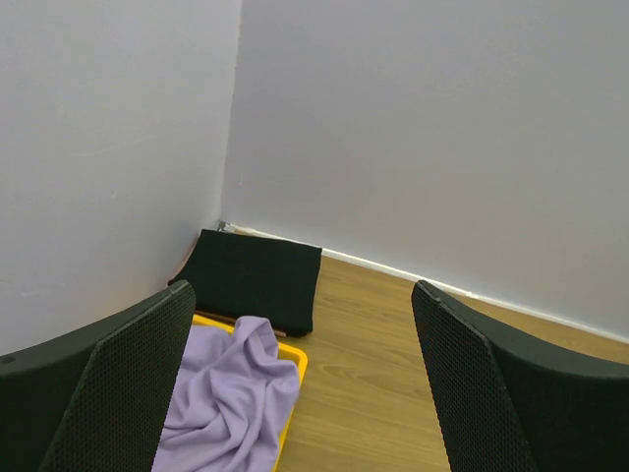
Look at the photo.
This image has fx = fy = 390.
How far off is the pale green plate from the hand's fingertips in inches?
No pale green plate visible

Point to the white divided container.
No white divided container in view

